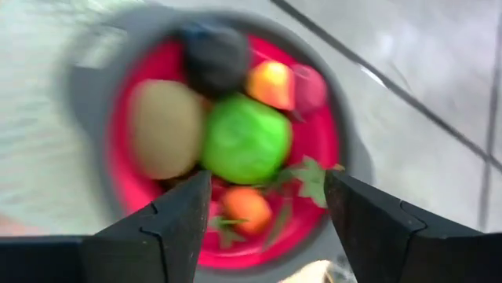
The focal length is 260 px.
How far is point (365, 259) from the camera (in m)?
0.077
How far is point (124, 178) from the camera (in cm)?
16.4
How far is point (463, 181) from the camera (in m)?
1.948
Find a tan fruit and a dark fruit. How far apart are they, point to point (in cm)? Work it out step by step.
Tan fruit: pixel (167, 128), depth ≈ 16.8 cm
Dark fruit: pixel (213, 55), depth ≈ 16.7 cm
Difference in the image plane ≈ 5.6 cm
Depth difference = 16.8 - 16.7 = 0.1 cm
Straight-line distance = sqrt(difference in the image plane^2 + depth difference^2) = sqrt(5.6^2 + 0.1^2) = 5.6 cm
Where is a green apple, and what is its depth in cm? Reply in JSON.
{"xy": [245, 138], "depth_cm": 18.7}
